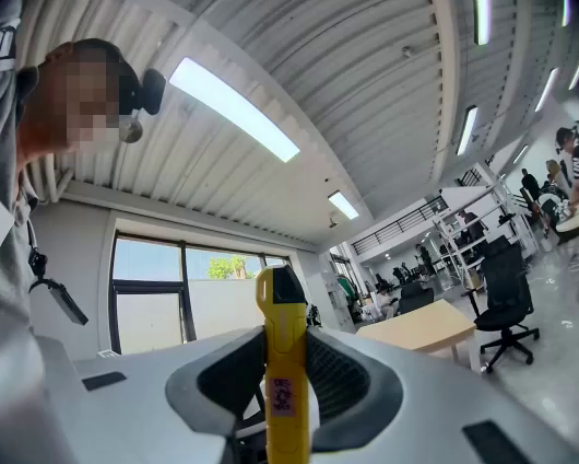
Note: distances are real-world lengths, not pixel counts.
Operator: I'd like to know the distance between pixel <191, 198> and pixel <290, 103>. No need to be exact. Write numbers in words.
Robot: one hundred sixty-six centimetres
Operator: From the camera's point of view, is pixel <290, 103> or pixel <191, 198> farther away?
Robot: pixel <191, 198>
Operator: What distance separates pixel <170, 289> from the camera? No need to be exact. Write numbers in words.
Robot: one hundred seventy-six centimetres
